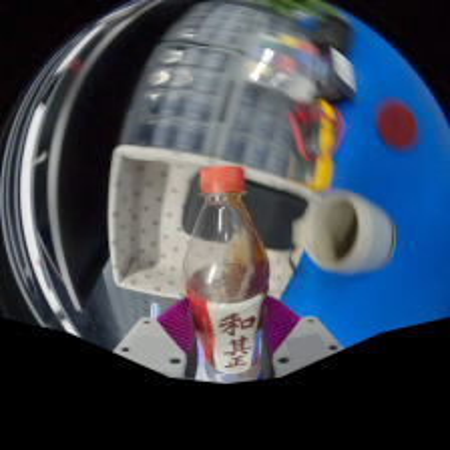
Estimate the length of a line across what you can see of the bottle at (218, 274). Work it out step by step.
Actual size ≈ 5.0 cm
Edges: (185, 274), (268, 274)
Size in the image = 268 − 185 = 83 px
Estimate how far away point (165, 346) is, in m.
0.070
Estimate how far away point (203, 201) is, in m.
0.247
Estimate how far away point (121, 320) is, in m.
0.647
